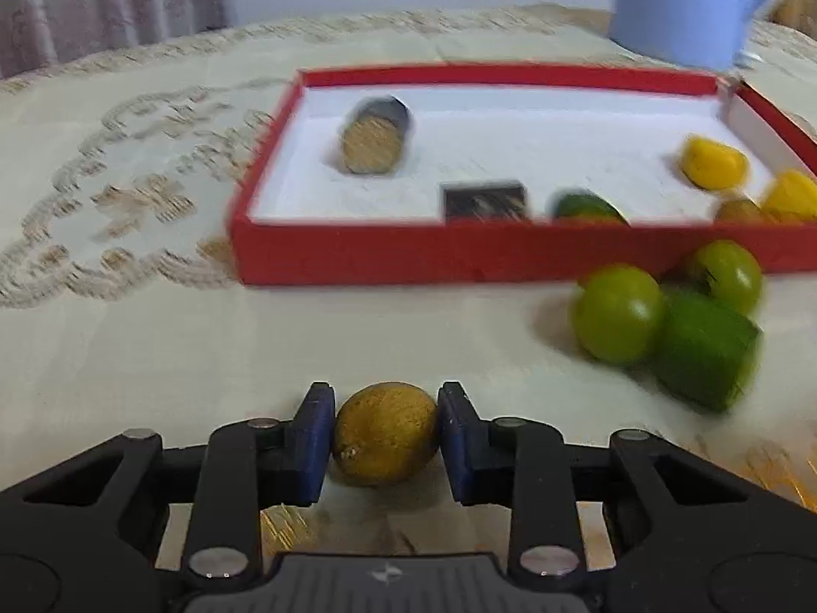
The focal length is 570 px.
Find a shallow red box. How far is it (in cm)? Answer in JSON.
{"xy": [300, 248], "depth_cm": 21.7}
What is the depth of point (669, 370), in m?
0.167
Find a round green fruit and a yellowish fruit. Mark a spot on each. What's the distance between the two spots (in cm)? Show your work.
Round green fruit: at (617, 312), depth ~ 17.5 cm
Yellowish fruit: at (383, 438), depth ~ 13.1 cm
Gap in the image plane ~ 8.1 cm
Depth gap = 17.5 - 13.1 = 4.4 cm
Distance = sqrt(gap in the image plane**2 + depth gap**2) = sqrt(8.1**2 + 4.4**2) = 9.2 cm
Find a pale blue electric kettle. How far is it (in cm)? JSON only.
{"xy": [689, 3], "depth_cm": 45.2}
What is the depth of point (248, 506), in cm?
7.3
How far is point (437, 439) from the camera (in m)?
0.137
